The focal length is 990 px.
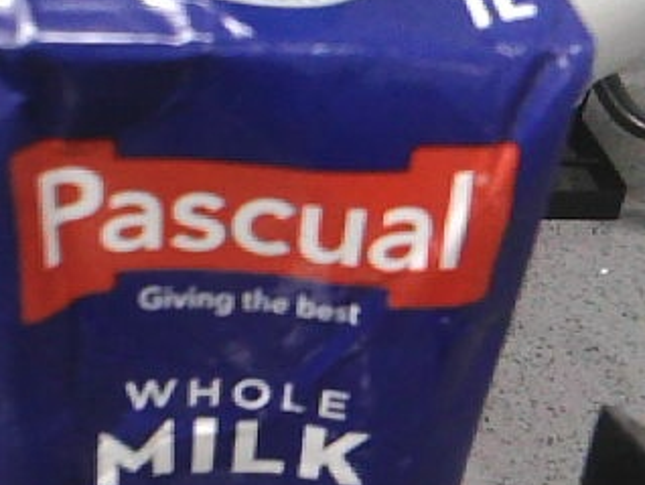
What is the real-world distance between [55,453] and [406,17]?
65mm

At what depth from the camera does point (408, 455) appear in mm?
130

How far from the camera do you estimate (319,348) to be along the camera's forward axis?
118 mm

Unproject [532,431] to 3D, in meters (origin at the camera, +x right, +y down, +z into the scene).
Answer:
(0.066, 0.059, 0.320)

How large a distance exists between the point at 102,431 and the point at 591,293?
0.29 meters

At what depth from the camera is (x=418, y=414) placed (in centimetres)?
12.6

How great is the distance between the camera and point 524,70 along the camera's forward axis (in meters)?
0.10

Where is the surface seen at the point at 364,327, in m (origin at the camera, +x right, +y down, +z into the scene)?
(0.005, 0.010, 0.117)

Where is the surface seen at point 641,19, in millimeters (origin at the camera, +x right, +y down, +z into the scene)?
(102, -71, 336)

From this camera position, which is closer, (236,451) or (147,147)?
(147,147)

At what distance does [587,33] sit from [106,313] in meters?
0.06

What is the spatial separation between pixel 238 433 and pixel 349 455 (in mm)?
15

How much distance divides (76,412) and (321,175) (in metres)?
0.04

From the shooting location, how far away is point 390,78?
0.329ft

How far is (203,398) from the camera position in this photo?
0.12 meters

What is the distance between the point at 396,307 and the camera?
11.5cm

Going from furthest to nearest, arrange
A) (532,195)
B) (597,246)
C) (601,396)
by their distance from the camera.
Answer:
(597,246)
(601,396)
(532,195)

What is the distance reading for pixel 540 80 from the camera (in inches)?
4.13

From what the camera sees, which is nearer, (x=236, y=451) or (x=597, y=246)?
(x=236, y=451)

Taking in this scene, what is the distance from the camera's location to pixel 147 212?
0.336ft

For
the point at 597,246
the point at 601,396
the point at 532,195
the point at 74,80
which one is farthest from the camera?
the point at 597,246

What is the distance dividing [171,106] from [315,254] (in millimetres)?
24
